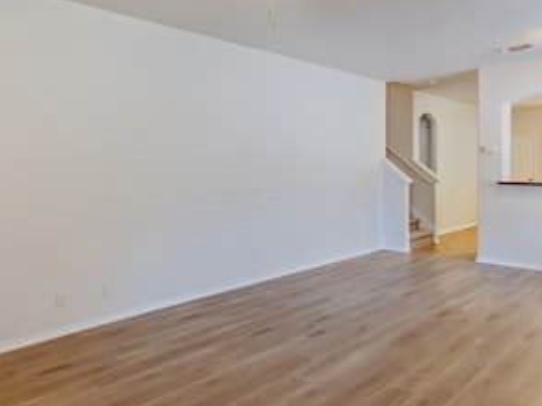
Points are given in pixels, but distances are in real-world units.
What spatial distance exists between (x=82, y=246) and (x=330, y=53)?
11.1 feet

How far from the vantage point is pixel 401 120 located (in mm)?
8502

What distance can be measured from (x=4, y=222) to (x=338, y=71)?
14.7 ft

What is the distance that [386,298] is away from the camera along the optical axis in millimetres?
4742

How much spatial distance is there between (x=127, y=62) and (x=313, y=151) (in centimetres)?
275

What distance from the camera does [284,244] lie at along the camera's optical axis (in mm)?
5712

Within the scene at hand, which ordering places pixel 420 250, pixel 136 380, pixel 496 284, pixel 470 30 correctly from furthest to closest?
pixel 420 250 > pixel 496 284 > pixel 470 30 > pixel 136 380

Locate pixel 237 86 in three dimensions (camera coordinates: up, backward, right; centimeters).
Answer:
(127, -498, -36)

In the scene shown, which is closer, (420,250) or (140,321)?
(140,321)

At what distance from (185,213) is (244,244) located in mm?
915

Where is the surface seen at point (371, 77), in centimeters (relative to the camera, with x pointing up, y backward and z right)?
(187, -680, 148)

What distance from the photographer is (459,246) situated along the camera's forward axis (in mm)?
7629

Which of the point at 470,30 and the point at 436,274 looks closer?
the point at 470,30

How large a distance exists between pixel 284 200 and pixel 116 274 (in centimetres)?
226

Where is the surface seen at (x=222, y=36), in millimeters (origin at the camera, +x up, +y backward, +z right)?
(1699, -4632, -491)

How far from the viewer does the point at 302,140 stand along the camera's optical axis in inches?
230

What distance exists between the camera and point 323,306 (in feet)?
14.9

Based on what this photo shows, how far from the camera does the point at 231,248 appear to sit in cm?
509

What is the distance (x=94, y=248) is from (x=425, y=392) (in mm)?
2701

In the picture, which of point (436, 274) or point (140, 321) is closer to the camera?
point (140, 321)

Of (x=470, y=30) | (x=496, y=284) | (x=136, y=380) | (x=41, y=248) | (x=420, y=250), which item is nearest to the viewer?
(x=136, y=380)

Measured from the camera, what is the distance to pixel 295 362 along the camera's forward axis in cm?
330

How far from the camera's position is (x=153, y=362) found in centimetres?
330
